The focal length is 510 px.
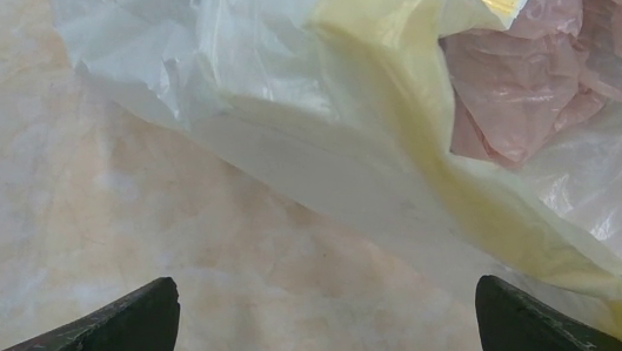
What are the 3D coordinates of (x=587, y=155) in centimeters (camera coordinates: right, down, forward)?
(12.8, -0.9, 22.8)

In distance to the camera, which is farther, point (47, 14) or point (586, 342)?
point (47, 14)

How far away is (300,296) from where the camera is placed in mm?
218

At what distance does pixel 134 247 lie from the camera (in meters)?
0.23

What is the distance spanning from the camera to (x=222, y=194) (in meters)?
0.25

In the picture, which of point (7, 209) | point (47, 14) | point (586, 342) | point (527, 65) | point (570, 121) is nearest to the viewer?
point (586, 342)

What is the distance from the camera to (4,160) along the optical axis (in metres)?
0.27

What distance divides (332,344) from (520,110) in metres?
0.12

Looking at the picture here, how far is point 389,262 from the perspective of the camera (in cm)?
22.6

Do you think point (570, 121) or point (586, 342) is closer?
point (586, 342)

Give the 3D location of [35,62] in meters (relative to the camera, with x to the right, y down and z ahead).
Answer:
(-0.159, -0.065, 0.308)

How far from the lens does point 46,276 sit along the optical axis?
226 mm

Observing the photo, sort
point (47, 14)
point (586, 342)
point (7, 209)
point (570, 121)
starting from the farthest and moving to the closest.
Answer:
point (47, 14) > point (7, 209) > point (570, 121) > point (586, 342)

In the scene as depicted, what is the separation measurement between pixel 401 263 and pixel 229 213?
0.276 feet

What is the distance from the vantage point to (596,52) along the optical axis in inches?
7.52

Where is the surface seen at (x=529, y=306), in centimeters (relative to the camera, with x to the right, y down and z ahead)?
(5.0, 3.0, 11.1)

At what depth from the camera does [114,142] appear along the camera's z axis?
0.27 m

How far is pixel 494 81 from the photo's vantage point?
20.1cm

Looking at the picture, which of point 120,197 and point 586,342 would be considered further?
point 120,197

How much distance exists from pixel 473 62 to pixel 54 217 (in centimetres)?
19.9

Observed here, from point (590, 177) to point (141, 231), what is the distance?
0.21 m

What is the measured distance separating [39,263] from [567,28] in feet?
0.78

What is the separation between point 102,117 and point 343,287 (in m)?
0.16
